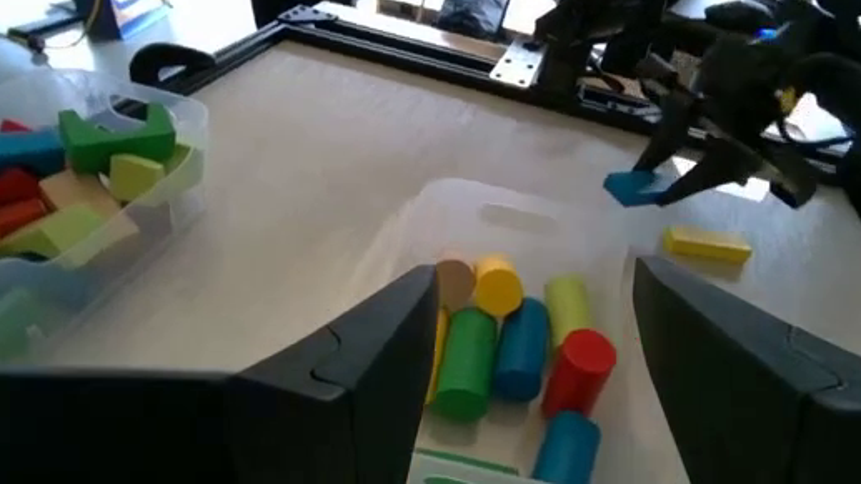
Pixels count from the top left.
**If a radar at the camera scanned the scene, which of the blue block at (635,187) or the red cylinder at (583,366) would give the longer echo delay?**
the blue block

**Splitting the photo down the middle, which half would be safe to throw away if the red cylinder at (583,366) is needed, left or right?**
left

**If this picture were projected onto a translucent screen, which side would the red cylinder at (583,366) be on for someone watching from behind it: right or left?**
left

**Were the photo reflected across its vertical midline, where would the yellow block at (686,242) end up, right or left?**
left

**Would pulling the blue block at (635,187) to the right bring it closer to the centre of the photo?**
no

